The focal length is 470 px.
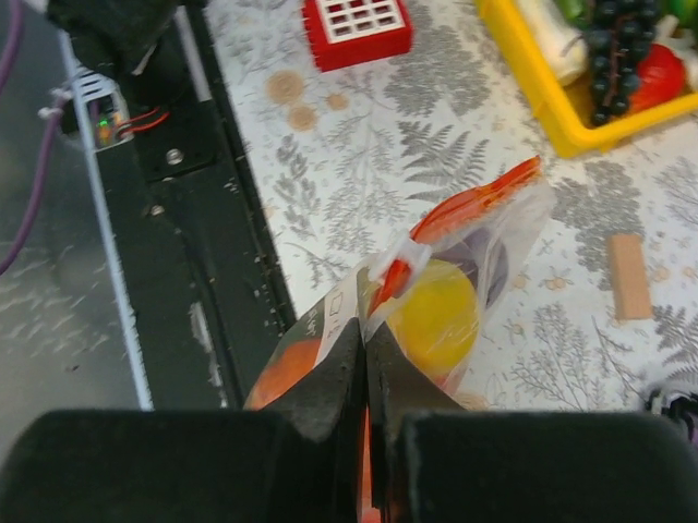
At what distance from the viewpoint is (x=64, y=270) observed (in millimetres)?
434

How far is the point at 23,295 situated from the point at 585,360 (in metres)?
0.497

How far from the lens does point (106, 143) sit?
0.471 metres

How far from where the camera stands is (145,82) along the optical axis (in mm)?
433

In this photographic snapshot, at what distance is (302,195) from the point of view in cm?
44.7

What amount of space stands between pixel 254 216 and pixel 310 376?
14.55 inches

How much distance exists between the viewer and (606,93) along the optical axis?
396mm

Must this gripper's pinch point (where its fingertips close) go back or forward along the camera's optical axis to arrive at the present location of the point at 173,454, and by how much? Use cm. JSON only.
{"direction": "back", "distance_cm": 11.7}

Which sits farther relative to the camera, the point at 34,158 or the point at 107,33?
the point at 34,158

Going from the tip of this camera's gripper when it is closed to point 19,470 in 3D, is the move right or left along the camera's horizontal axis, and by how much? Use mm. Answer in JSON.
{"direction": "left", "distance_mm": 28}

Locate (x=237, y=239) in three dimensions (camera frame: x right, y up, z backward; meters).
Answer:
(-0.102, 0.020, -0.437)

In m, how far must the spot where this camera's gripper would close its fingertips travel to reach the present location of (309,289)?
0.276

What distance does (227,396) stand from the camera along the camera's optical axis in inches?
15.62

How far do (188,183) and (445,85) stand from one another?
0.271m

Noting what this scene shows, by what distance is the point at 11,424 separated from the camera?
0.400m

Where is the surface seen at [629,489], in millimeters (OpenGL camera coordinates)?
(18, -15, -29)

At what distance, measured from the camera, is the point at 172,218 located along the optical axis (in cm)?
44.3

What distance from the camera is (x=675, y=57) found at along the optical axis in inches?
15.93

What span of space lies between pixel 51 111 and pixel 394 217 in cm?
35.2

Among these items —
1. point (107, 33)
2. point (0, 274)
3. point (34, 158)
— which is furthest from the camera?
point (34, 158)

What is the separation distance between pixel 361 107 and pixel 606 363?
328 mm

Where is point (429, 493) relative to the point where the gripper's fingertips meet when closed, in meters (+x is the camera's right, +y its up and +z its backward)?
(-0.001, 0.005, 0.118)

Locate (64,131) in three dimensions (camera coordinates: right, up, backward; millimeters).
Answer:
(-280, 129, -477)

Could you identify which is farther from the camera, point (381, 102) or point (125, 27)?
point (381, 102)

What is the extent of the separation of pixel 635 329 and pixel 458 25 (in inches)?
13.77

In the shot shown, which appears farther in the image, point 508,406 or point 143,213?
point 143,213

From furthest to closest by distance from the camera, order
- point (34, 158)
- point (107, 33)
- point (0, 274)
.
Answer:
point (34, 158) → point (0, 274) → point (107, 33)
